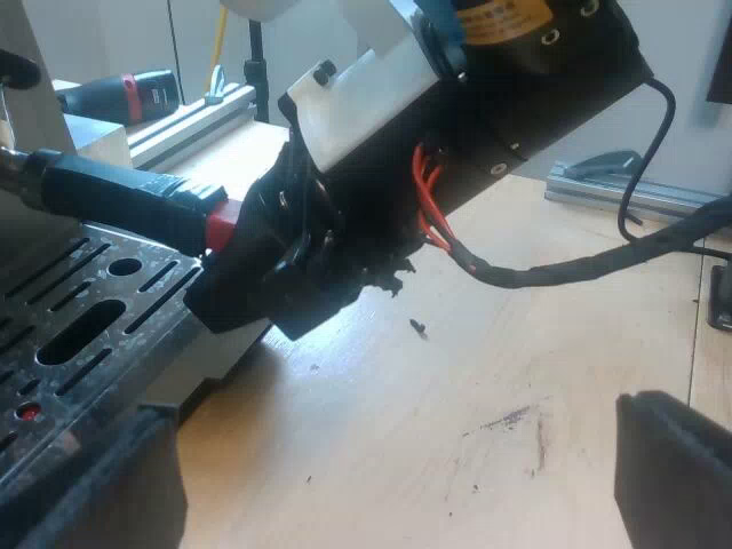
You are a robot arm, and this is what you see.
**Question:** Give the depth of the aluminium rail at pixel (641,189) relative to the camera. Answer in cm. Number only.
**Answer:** 61

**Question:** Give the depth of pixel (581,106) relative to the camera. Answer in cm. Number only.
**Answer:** 23

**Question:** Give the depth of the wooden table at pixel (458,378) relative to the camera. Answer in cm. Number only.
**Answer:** 42

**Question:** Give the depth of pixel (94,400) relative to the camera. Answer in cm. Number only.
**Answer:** 32

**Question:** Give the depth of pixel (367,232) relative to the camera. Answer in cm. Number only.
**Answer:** 27

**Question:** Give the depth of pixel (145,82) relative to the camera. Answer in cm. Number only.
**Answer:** 71

